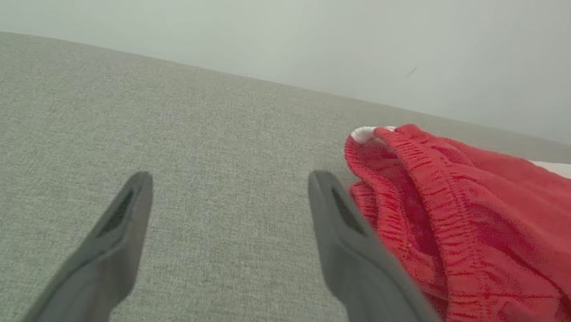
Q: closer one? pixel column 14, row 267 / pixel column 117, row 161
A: pixel column 14, row 267
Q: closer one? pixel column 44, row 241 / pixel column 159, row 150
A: pixel column 44, row 241
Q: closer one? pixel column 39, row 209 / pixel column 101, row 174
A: pixel column 39, row 209
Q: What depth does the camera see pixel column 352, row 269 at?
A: around 8.2 cm
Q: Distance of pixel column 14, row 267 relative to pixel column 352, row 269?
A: around 16.9 cm
